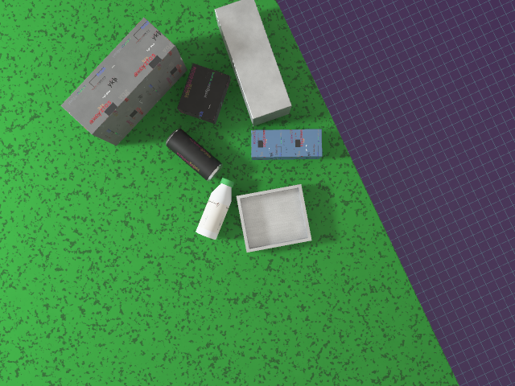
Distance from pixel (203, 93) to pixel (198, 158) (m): 0.151 m
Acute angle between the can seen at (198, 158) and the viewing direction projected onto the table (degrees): 50 deg
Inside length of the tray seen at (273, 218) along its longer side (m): 0.137 m
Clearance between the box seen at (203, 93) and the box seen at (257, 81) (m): 0.015 m
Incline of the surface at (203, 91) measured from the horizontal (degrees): 0 deg
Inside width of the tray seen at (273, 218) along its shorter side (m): 0.117 m
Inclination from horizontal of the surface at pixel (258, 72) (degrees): 0 deg
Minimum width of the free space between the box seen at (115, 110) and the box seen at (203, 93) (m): 0.016 m
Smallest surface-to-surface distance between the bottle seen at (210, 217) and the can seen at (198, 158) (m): 0.017 m
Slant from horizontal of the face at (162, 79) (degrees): 90 deg
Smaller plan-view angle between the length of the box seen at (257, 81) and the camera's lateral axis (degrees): 71 deg
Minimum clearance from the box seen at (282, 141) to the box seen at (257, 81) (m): 0.019 m
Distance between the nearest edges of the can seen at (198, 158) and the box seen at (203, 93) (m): 0.039 m
